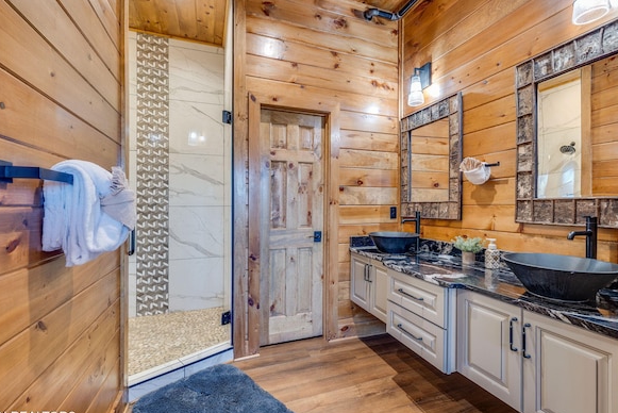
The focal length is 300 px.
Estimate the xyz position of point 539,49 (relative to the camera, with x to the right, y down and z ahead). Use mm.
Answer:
(1327, -900, 1671)

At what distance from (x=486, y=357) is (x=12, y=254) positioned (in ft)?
5.99

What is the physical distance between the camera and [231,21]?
238 cm

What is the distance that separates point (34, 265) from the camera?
85 centimetres

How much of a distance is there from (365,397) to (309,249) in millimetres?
1197

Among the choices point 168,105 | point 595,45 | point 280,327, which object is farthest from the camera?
point 168,105

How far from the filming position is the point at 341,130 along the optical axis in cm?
266

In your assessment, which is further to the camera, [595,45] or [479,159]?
[479,159]

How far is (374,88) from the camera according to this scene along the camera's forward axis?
9.13ft

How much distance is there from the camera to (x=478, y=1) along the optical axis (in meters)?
2.09

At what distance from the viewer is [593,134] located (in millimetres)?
1447

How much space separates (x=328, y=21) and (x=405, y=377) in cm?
292

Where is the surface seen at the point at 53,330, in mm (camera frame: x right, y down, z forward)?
(-785, 383, 946)

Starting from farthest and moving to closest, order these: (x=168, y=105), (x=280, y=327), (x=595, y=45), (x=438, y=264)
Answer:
(x=168, y=105) > (x=280, y=327) > (x=438, y=264) > (x=595, y=45)

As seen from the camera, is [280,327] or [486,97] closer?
[486,97]

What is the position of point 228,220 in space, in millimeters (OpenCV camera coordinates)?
(-732, 133, 2752)

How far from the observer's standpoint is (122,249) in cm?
171

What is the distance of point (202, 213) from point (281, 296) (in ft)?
4.36

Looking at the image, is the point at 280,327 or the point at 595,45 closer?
the point at 595,45

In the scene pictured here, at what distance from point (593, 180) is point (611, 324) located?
811 mm

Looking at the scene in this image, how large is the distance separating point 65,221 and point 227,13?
8.18ft

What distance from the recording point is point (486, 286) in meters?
1.45

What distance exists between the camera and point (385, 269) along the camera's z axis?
2200 millimetres
